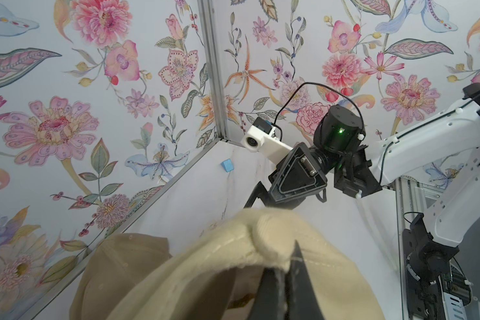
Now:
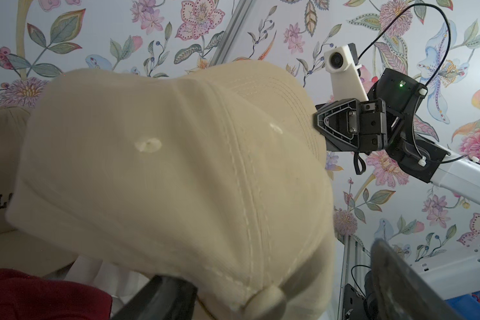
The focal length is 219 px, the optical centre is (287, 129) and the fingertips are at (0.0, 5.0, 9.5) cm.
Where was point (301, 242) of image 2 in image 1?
out of view
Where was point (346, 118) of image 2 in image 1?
[300, 166]
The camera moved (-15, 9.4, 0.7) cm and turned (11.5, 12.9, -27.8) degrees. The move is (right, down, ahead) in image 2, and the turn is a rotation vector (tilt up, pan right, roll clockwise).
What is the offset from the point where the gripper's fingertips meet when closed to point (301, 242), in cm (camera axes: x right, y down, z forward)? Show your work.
Match in image 1: out of view, so can't triangulate
Estimated depth: about 8.6 cm
Right of the camera: about 0.6 cm
Down from the camera: about 4.2 cm
From the fingertips = (right, down, depth) - fingertips = (0.6, 4.2, 8.6) - (0.0, 5.0, 9.5) = (0.6, -0.8, -0.9) cm
Between the fingers? maybe
